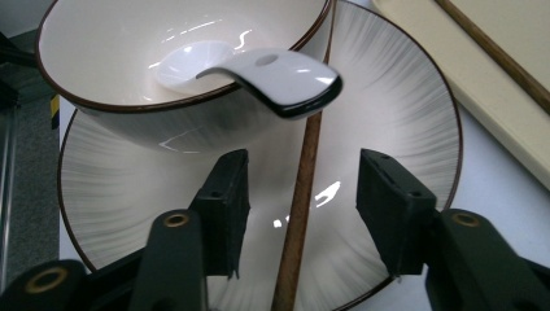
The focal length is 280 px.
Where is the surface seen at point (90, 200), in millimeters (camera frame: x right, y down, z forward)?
(-83, 20, 126)

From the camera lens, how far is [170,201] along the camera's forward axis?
0.14m

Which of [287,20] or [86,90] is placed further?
[287,20]

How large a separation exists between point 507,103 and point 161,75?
0.18 meters

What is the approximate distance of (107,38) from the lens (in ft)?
0.42

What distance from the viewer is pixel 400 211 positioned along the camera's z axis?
72 mm

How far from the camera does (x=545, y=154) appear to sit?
5.30 inches

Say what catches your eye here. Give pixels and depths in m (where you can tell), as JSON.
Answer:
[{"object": "white spoon", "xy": [260, 69], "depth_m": 0.068}, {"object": "brown chopstick", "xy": [298, 214]}]

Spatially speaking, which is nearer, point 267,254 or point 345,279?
point 345,279

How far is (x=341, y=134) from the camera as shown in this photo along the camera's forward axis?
0.15m

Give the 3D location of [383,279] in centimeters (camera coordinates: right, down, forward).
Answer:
(3.4, 3.9, 8.8)

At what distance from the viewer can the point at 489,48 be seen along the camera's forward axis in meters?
0.17

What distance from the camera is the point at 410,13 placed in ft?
0.63

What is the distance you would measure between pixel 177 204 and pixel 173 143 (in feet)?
0.17

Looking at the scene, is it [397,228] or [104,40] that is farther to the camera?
[104,40]

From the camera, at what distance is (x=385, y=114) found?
148 millimetres

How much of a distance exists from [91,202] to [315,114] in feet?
0.35

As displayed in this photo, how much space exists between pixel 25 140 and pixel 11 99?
24.1 cm
